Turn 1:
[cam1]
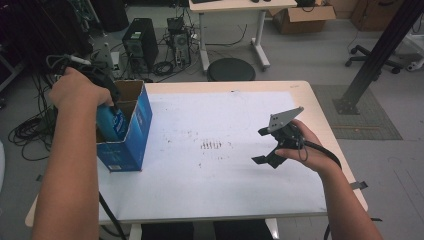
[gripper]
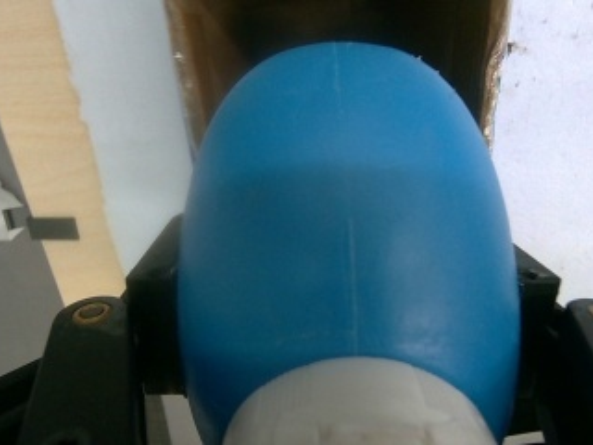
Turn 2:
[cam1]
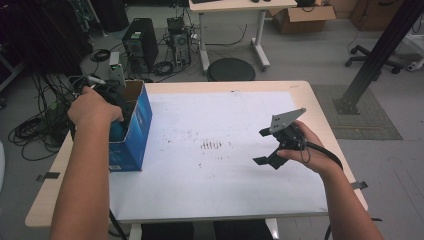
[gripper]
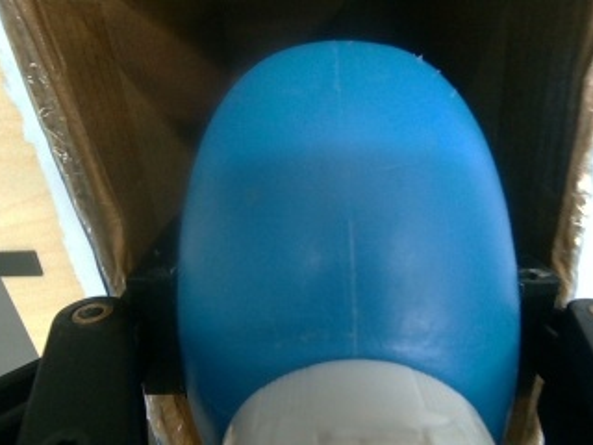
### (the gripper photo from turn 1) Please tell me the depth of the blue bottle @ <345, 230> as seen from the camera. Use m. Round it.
about 0.06 m

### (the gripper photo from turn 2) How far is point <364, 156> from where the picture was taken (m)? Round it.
about 0.06 m

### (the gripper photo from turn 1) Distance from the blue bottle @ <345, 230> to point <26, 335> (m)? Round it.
about 1.45 m

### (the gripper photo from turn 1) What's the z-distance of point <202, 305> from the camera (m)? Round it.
about 0.07 m

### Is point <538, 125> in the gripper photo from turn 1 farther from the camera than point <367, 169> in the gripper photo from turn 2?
yes

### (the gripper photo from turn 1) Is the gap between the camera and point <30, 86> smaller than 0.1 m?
no

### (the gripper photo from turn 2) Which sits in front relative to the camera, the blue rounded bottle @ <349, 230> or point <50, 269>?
the blue rounded bottle @ <349, 230>

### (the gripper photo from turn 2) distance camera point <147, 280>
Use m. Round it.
about 0.07 m

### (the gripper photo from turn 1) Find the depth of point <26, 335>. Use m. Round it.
about 1.20 m

